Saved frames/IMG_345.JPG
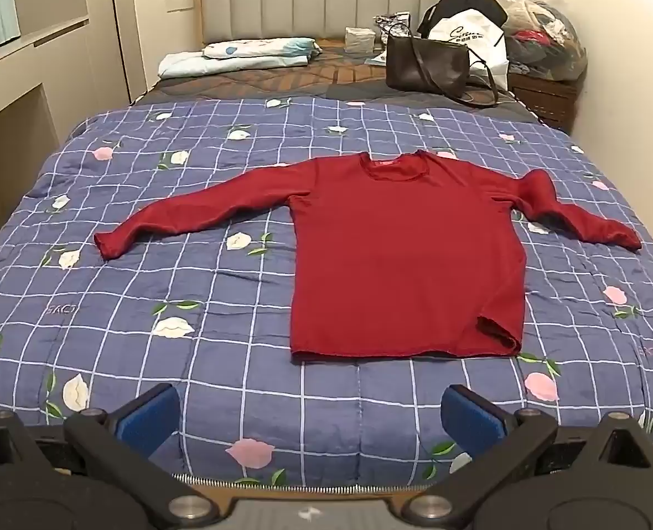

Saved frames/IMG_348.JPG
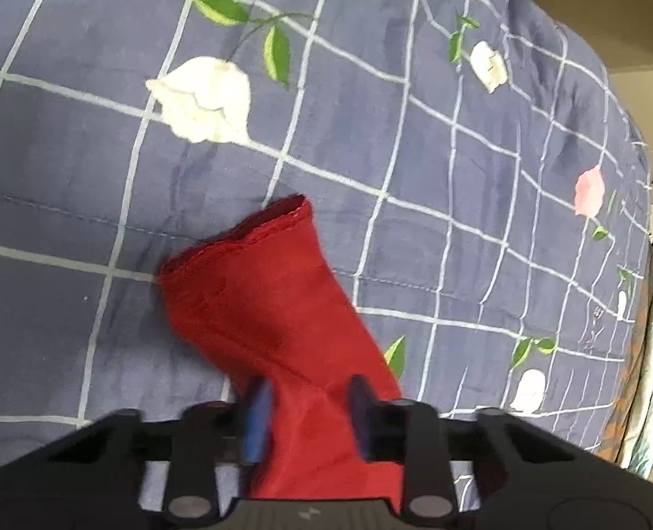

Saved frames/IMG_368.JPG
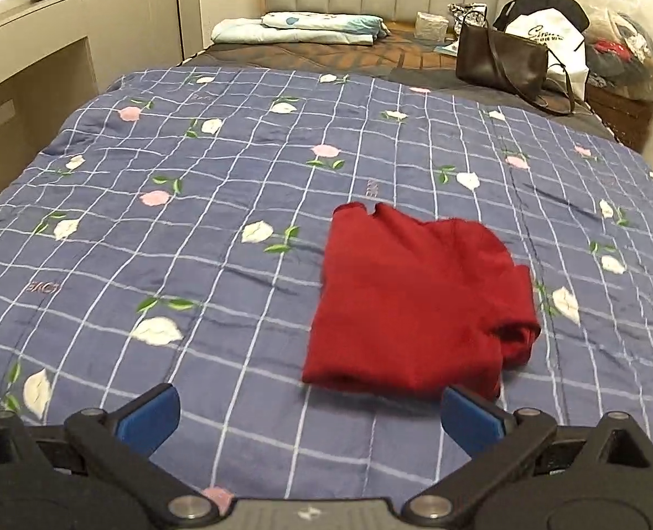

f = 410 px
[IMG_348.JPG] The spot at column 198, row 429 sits 8.5 cm from the camera.
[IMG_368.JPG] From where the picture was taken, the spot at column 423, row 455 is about 36.8 cm away.
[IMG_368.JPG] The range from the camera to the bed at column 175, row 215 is 60.2 cm.
